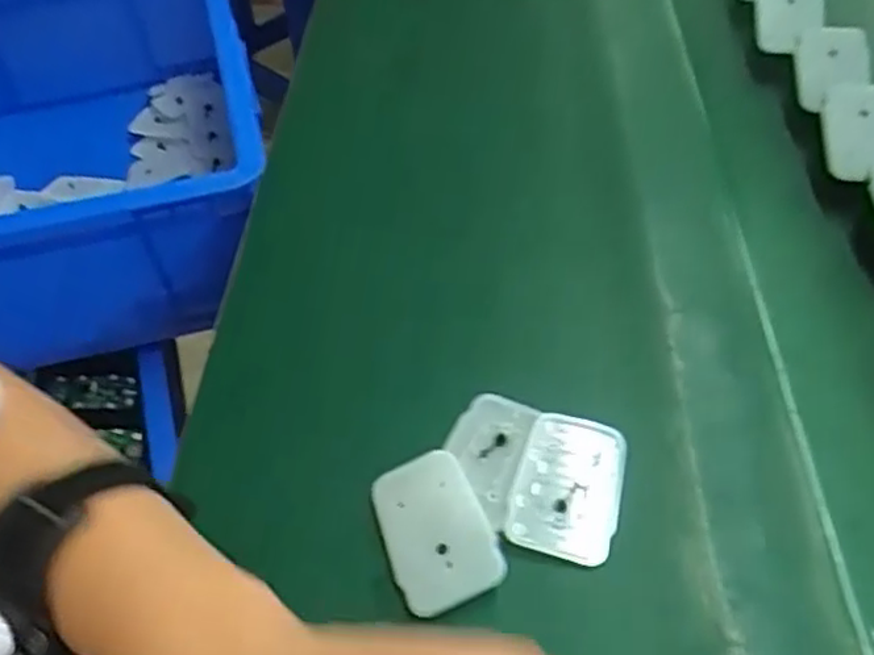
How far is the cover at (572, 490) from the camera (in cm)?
35.3
